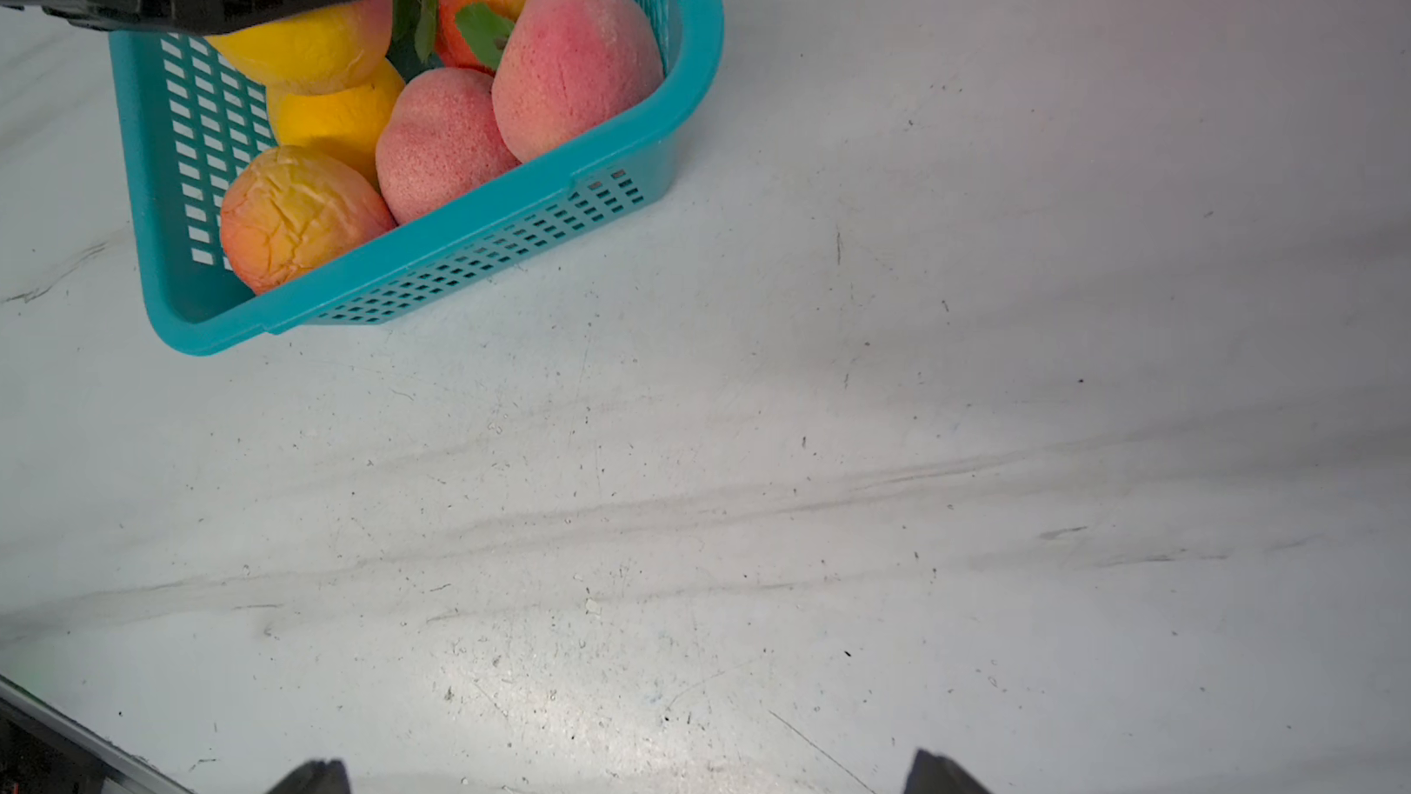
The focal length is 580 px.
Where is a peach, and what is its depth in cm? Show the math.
Pixel: (582, 69)
Endpoints: (493, 92), (643, 12)
Span in the image = sqrt((643 - 493)^2 + (92 - 12)^2) = 170 px
Real span ≈ 6.6 cm
Distance = focal length * real span / span in the image = 580 * 6.6 / 170 = 22.5 cm
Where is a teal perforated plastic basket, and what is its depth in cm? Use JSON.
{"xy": [193, 112], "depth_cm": 29.1}
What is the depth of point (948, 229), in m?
0.261
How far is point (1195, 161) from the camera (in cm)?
23.6
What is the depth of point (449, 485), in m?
0.327
